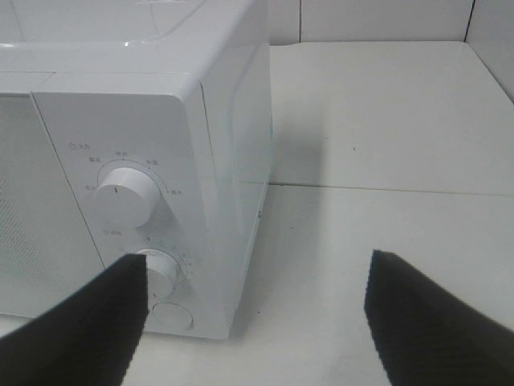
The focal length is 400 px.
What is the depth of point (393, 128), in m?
0.67
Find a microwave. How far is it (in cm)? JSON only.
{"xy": [136, 102], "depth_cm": 22.8}
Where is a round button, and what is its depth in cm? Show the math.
Pixel: (170, 314)
Edges: (152, 309), (192, 320)
Size in pixels = sqrt((192 - 152)^2 + (320 - 309)^2) = 41 px
True size ≈ 3.5 cm
Depth = focal length * true size / size in pixels = 400 * 3.5 / 41 = 34.1 cm
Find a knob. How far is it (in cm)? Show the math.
Pixel: (127, 197)
Edges: (100, 184), (153, 210)
Size in pixels = sqrt((153 - 100)^2 + (210 - 184)^2) = 59 px
True size ≈ 3.5 cm
Depth = focal length * true size / size in pixels = 400 * 3.5 / 59 = 23.7 cm
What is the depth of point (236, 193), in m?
0.37
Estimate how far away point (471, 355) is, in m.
0.07
